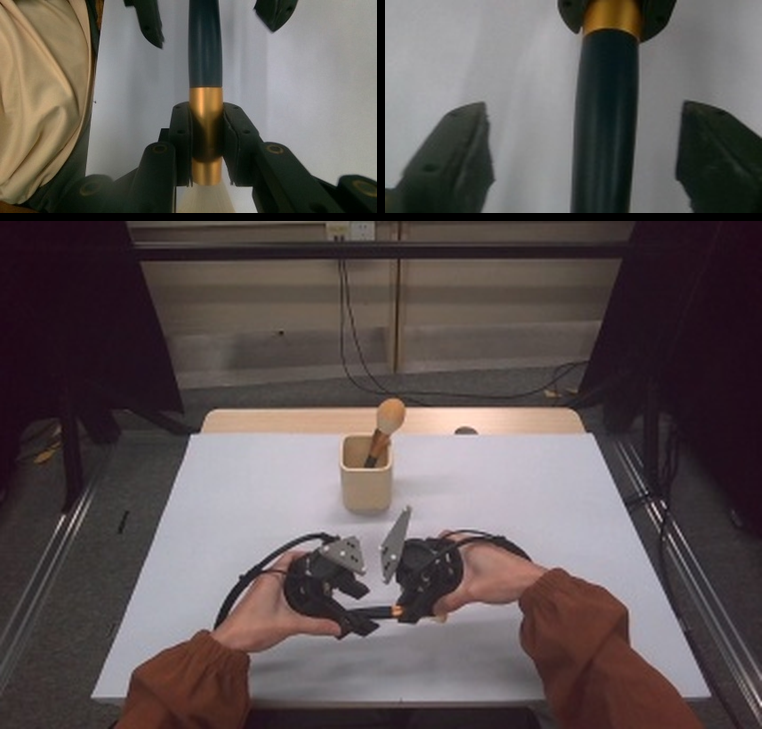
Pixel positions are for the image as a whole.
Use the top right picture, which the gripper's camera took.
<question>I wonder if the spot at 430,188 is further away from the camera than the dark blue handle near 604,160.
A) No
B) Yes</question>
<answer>A</answer>
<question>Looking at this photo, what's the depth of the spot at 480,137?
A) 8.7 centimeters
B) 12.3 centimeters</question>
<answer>A</answer>
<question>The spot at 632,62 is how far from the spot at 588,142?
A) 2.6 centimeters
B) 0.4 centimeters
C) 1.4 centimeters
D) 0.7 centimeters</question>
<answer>A</answer>
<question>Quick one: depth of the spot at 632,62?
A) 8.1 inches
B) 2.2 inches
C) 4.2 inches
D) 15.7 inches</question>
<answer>C</answer>
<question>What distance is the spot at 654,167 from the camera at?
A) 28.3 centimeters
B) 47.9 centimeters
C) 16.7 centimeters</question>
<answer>C</answer>
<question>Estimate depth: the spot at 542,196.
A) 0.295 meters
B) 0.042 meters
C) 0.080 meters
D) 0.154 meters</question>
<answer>D</answer>
